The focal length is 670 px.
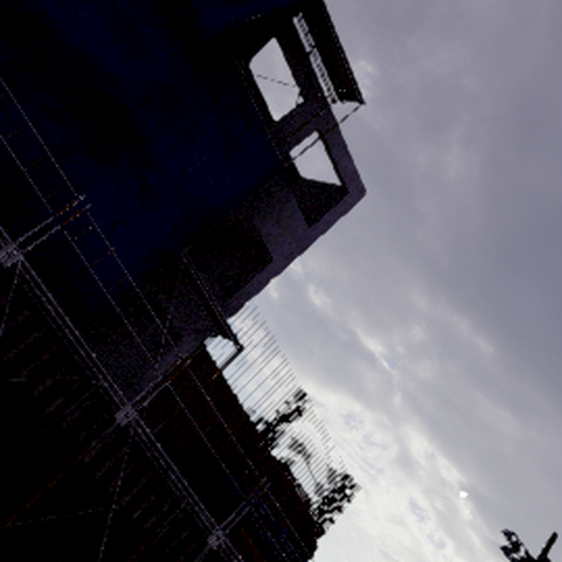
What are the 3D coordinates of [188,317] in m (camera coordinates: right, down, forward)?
(-2.94, 0.99, 21.82)

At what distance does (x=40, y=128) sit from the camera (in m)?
15.8

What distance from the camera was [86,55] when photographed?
1587 cm

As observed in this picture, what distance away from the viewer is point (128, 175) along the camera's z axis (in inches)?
685

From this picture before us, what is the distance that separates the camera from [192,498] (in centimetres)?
1633

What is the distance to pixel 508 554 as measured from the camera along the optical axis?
31.5m

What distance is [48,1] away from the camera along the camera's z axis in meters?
15.0

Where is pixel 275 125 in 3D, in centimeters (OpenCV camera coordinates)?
(-20, -529, 2193)

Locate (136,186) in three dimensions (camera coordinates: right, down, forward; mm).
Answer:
(-3851, -2589, 17642)

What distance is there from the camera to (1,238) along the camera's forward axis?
1219 centimetres

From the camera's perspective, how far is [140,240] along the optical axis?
1817cm

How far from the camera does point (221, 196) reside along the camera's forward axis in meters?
19.3
